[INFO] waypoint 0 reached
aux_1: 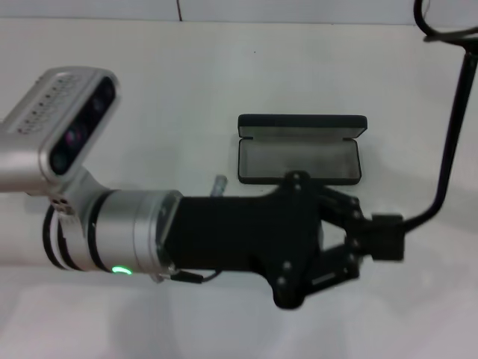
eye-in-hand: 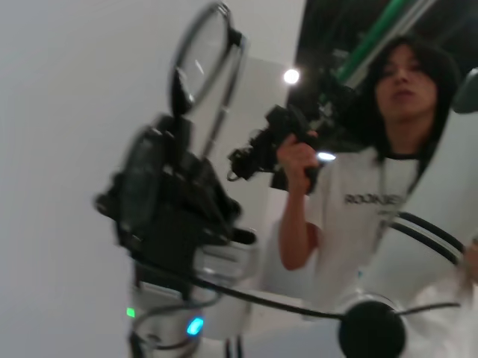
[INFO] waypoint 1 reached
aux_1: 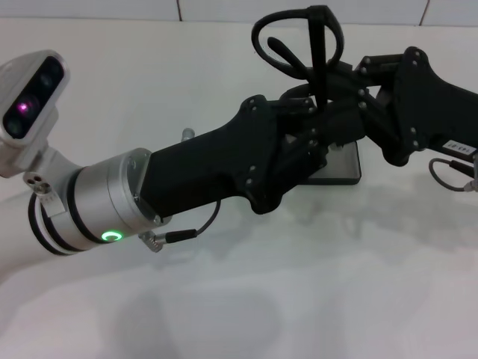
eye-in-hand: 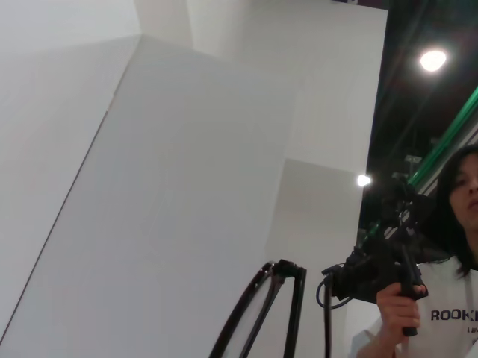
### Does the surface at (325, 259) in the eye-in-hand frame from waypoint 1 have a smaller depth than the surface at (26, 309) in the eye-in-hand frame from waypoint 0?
No.

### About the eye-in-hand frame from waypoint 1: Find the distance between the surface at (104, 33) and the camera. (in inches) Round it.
34 inches.

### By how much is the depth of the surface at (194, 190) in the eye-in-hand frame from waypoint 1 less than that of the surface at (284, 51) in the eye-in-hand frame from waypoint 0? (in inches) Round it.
42 inches.

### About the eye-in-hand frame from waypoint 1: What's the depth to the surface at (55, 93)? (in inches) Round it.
29 inches.

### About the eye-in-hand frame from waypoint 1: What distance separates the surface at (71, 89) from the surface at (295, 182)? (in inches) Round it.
51 inches.

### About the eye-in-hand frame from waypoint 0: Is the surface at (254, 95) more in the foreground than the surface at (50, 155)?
No.

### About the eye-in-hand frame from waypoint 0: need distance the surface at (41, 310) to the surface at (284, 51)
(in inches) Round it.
61 inches.

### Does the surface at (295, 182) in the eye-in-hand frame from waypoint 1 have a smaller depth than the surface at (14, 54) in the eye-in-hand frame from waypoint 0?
No.

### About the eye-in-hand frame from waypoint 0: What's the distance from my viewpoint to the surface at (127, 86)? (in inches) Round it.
32 inches.

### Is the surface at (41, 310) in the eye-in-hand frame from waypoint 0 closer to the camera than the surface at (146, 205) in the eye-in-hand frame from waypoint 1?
Yes.

